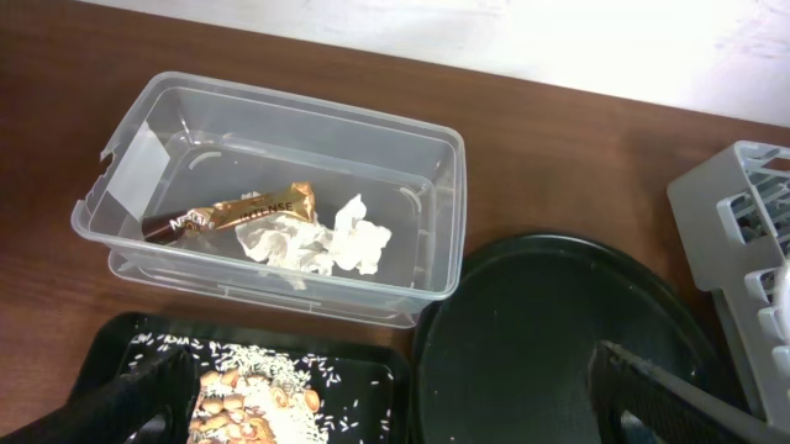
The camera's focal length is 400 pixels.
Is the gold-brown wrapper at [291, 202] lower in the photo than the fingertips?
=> No.
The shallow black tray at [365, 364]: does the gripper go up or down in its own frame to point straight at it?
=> Down.
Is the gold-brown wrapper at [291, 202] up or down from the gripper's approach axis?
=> Down.
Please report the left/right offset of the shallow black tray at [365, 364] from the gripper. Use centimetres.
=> 2.9 centimetres left.
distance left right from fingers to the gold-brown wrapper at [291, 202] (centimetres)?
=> 10.4 centimetres left.
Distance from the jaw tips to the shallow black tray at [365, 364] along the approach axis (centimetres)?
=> 22.2 centimetres.
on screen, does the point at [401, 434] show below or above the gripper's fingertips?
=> Below.
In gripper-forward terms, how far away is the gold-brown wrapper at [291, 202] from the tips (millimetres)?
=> 300 millimetres.
